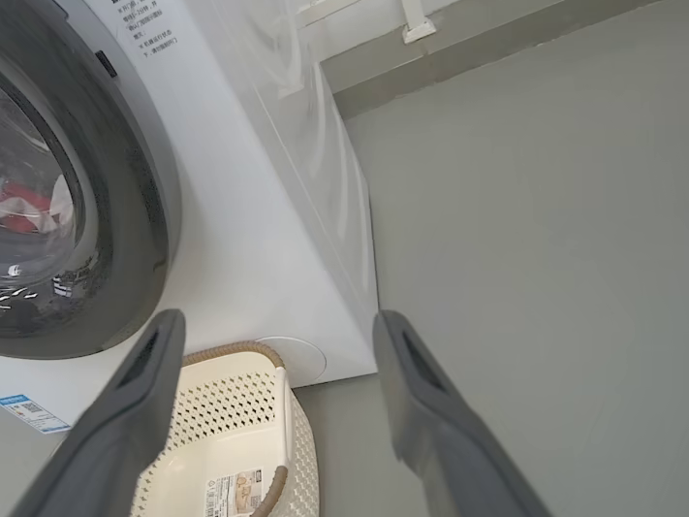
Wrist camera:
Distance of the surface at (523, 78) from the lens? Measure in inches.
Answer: 37.8
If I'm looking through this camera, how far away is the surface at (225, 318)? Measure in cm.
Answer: 52.9
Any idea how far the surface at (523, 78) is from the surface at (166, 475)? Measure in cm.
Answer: 92.5
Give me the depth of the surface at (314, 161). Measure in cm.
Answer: 53.5
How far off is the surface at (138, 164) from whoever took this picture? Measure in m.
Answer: 0.341
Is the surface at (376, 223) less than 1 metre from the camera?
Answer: Yes.
